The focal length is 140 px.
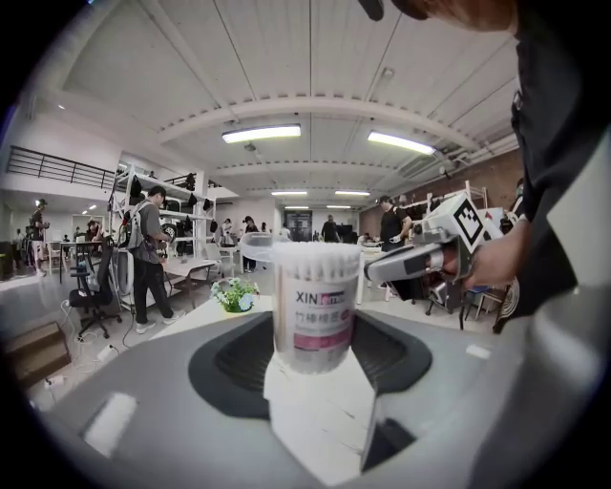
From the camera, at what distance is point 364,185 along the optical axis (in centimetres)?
470.3

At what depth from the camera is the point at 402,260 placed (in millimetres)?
161

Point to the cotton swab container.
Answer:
(314,307)

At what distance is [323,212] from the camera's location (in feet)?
16.65

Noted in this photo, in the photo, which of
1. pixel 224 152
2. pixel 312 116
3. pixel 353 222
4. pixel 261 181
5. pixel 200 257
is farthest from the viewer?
pixel 353 222

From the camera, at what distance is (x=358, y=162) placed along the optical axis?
3.18m

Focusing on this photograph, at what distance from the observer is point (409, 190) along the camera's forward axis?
3814 millimetres

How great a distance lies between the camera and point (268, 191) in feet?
16.17

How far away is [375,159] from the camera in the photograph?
113.73 inches

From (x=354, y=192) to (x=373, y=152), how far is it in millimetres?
1874

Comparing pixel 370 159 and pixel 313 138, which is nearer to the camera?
pixel 313 138

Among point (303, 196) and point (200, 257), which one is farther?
point (303, 196)

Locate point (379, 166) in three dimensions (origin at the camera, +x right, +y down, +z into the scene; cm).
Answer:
(192.2, -198.4, 325.3)

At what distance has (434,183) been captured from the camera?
269.1cm

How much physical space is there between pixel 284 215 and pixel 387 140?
397.8cm

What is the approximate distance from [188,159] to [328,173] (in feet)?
11.61

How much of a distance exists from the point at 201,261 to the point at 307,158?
10.098 ft

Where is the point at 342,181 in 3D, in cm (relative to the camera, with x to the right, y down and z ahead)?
(120.8, -201.8, 449.1)
